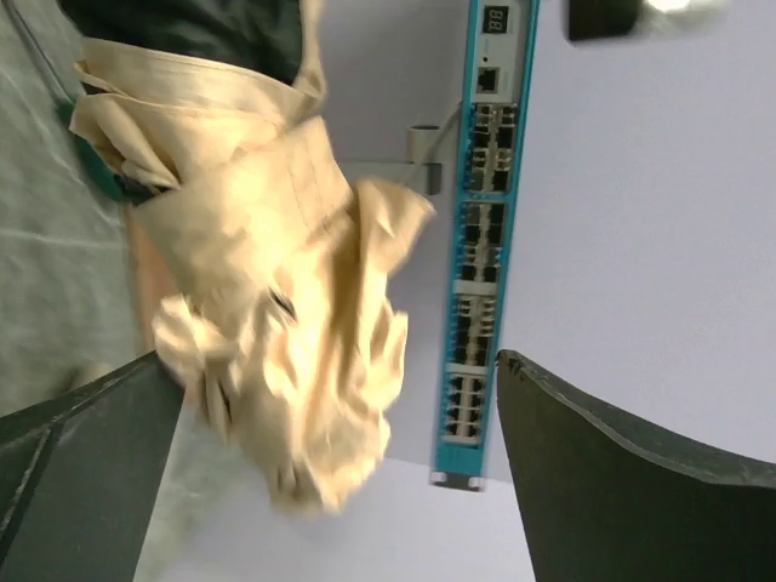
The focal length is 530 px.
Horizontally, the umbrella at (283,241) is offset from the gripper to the left.
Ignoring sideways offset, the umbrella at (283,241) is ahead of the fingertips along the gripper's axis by 1.6 cm.
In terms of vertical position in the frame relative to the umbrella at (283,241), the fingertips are further down.
